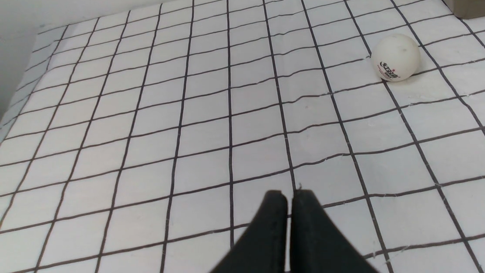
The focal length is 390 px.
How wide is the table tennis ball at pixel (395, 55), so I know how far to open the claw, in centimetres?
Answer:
In reality, the table tennis ball at pixel (395, 55) is 3.8 cm wide.
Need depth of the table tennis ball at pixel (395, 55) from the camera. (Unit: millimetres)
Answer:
Looking through the camera, the table tennis ball at pixel (395, 55) is about 319 mm away.
